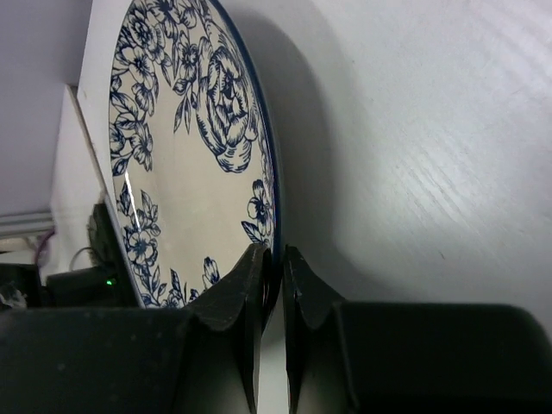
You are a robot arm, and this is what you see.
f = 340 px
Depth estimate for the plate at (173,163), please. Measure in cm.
~22 cm

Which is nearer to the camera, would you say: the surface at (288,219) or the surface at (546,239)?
The surface at (546,239)

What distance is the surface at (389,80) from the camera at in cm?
~11 cm

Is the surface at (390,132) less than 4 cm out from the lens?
No

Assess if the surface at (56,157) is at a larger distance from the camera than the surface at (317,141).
Yes

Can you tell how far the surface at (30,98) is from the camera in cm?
~45 cm

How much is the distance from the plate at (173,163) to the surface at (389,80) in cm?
~16 cm

